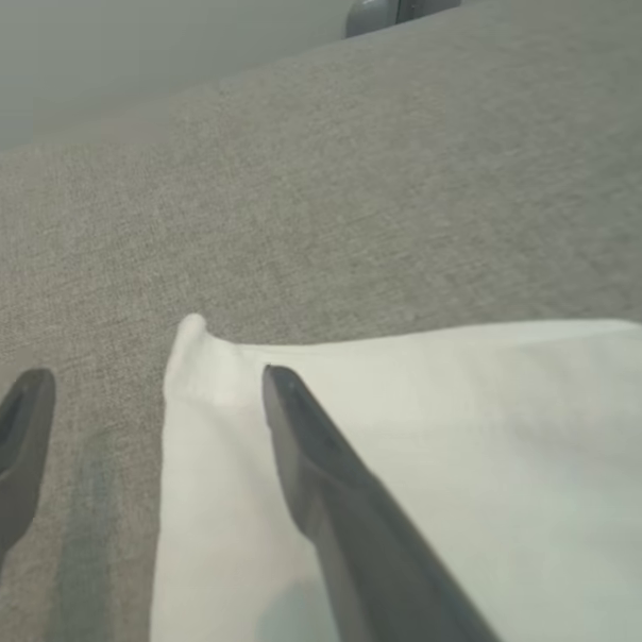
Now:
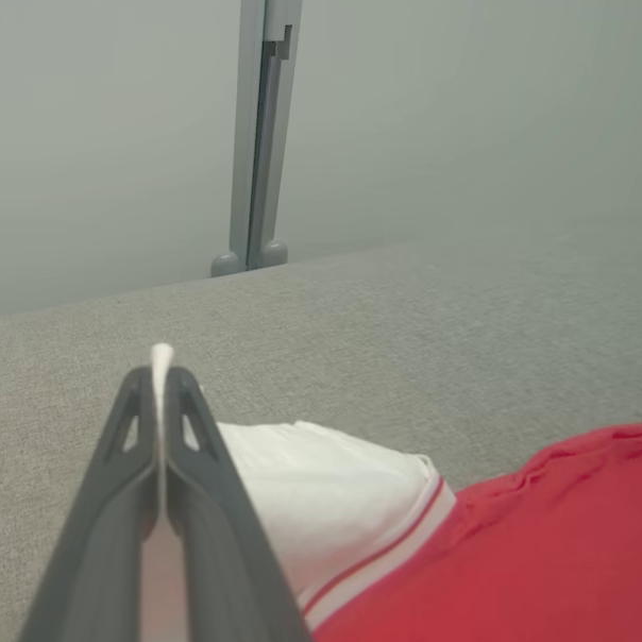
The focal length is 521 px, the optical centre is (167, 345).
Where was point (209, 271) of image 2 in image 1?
[345, 27]
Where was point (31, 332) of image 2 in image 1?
[80, 165]
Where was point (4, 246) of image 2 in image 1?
[49, 26]
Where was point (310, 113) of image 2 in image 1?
out of view
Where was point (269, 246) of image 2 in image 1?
out of view
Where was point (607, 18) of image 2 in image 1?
out of view
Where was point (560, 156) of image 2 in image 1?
out of view
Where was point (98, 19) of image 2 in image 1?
out of view
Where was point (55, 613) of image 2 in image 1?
on the gripper
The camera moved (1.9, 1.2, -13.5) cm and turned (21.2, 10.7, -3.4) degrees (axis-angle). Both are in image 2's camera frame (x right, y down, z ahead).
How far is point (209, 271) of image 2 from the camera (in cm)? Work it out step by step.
In image 1: (345, 27)
Lens distortion: small
With the camera's turn undone = (345, 27) rotated by (-21.2, -10.7, 3.4) degrees = (236, 265)
Shift in x = 236 - 209 = 27 px
Pixels from centre = 236 - 167 = 69 px
Depth = (focal length · move right - pixels from centre · move ahead) / shift = (521 · 1.9 - 69 · (-13.5)) / 27 = (989.9 - (-931.5)) / 27 = 1921.4 / 27 = 71.2 cm
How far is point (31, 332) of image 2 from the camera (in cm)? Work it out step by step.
In image 1: (80, 165)
Lens distortion: small
With the camera's turn undone = (80, 165) rotated by (-21.2, -10.7, 3.4) degrees = (-12, 354)
Shift in x = -12 - 31 = -43 px
Pixels from centre = -12 - 167 = -179 px
Depth = (focal length · move right - pixels from centre · move ahead) / shift = (521 · 1.9 - (-179) · (-13.5)) / (-43) = (989.9 - 2416.5) / (-43) = -1426.6 / (-43) = 33.2 cm
